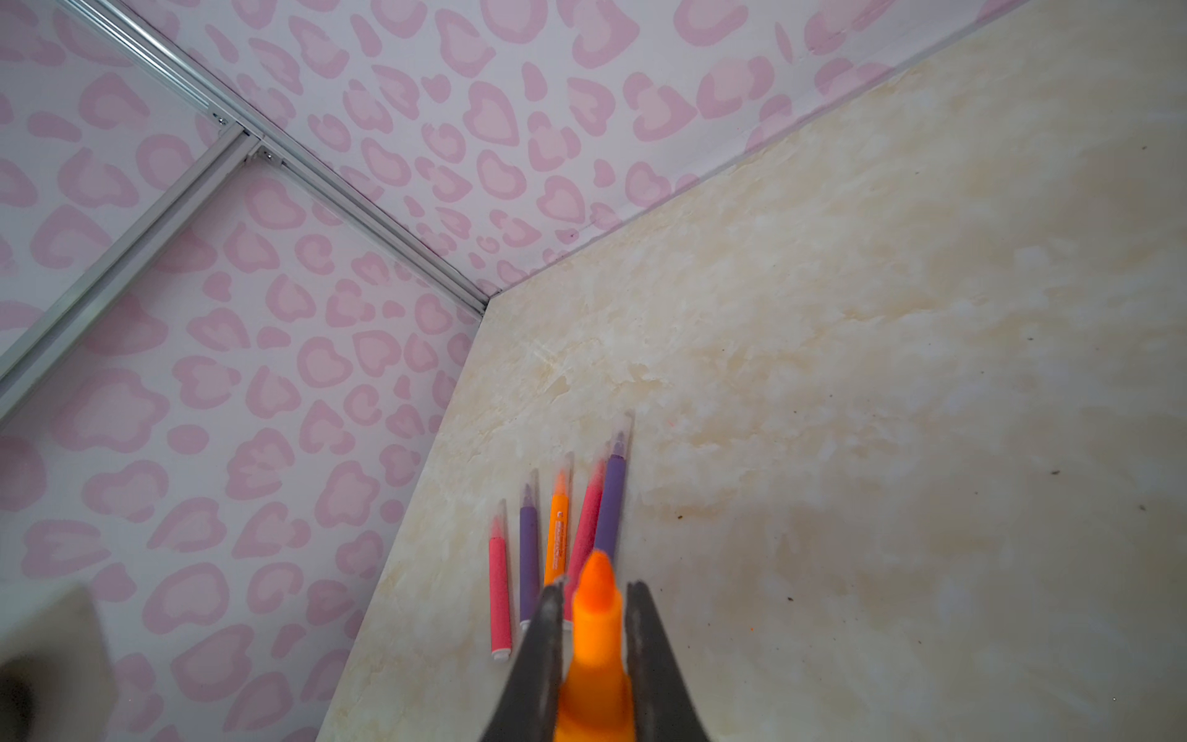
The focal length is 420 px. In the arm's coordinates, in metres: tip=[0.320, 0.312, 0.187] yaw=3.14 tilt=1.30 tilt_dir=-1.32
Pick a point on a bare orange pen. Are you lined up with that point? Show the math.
Bare orange pen: at (558, 514)
Going straight down, the gripper lands at: (844, 688)
Error right in the picture: about -0.180 m
Error up in the picture: about 0.130 m
Picture right, in the arm's axes = (cos(yaw), sin(yaw)) = (cos(3.14), sin(3.14)) = (-1.000, 0.002)
Picture up, in the arm's axes = (-sin(yaw), cos(yaw)) = (-0.002, -1.000)
Move = error right * picture right + error up * picture up = -0.180 * (-1.000, 0.002) + 0.130 * (-0.002, -1.000) = (0.180, -0.130) m
Goal = tip + move = (0.320, 0.312) + (0.180, -0.130) = (0.500, 0.182) m
Distance to move = sqrt(0.180^2 + (-0.130)^2) = 0.222 m
Lined up (within 0.02 m)? 0.222 >= 0.02, so no
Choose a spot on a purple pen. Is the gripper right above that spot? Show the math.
Purple pen: at (620, 441)
Going straight down, the gripper lands at: (844, 688)
Error right in the picture: about -0.112 m
Error up in the picture: about 0.172 m
Picture right, in the arm's axes = (cos(yaw), sin(yaw)) = (cos(3.14), sin(3.14)) = (-1.000, 0.002)
Picture up, in the arm's axes = (-sin(yaw), cos(yaw)) = (-0.002, -1.000)
Move = error right * picture right + error up * picture up = -0.112 * (-1.000, 0.002) + 0.172 * (-0.002, -1.000) = (0.112, -0.172) m
Goal = tip + move = (0.320, 0.312) + (0.112, -0.172) = (0.432, 0.140) m
Distance to move = sqrt(0.112^2 + (-0.172)^2) = 0.205 m
Lined up (within 0.02 m)? 0.205 >= 0.02, so no
